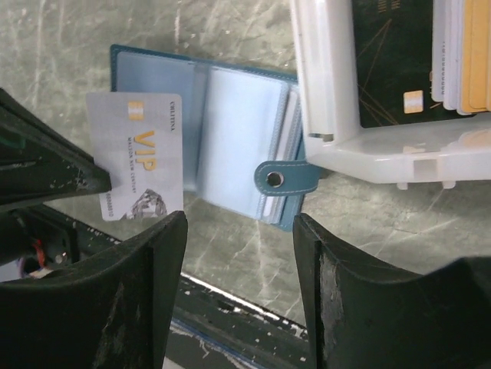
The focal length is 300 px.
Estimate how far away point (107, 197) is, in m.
0.197
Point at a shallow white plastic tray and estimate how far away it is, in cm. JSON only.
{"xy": [446, 151], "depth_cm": 9.6}
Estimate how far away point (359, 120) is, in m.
0.169
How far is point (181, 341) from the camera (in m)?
0.302
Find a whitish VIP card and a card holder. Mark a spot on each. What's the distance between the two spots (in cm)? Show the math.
Whitish VIP card: at (135, 127), depth ≈ 18.4 cm
Card holder: at (235, 117), depth ≈ 19.9 cm
Gap in the image plane ≈ 6.1 cm
Depth gap = 19.9 - 18.4 = 1.5 cm
Distance = √(gap in the image plane² + depth gap²) = √(6.1² + 1.5²) = 6.3 cm
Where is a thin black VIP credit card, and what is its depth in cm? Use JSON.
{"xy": [393, 28], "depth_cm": 15.4}
